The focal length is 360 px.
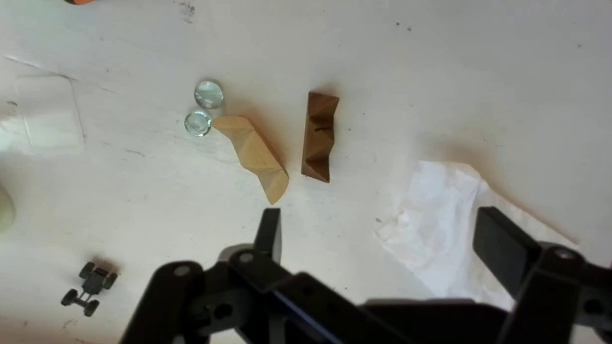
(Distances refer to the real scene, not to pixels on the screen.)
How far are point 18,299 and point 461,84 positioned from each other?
40.0cm

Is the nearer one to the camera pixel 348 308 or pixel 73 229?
pixel 348 308

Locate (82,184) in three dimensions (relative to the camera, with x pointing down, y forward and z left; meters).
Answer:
(0.010, 0.280, 0.171)

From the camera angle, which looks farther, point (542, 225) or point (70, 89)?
point (542, 225)

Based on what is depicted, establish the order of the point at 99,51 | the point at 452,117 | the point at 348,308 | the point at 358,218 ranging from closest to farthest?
1. the point at 348,308
2. the point at 99,51
3. the point at 452,117
4. the point at 358,218

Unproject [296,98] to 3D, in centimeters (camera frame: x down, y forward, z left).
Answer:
(-5.4, 27.0, 0.7)

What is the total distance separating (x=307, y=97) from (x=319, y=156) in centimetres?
4.5

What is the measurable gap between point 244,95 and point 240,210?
0.303ft

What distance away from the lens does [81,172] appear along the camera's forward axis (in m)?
0.28

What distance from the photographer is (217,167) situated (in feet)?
0.93

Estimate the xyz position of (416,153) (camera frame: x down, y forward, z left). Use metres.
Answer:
(-0.015, 0.287, -0.088)

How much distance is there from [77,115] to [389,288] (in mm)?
287

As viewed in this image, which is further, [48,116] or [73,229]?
[73,229]

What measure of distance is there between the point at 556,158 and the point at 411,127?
0.415 feet

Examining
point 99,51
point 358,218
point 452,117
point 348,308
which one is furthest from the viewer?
point 358,218

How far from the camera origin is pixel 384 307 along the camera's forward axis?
9.4cm

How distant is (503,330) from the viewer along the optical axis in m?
0.08

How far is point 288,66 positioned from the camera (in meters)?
0.26

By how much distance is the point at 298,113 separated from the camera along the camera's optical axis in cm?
27.3

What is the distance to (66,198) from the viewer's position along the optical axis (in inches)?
11.15

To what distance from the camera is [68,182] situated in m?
0.28

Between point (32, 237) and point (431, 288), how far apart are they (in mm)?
329

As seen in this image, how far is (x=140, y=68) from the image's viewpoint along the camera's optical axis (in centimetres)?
25.7
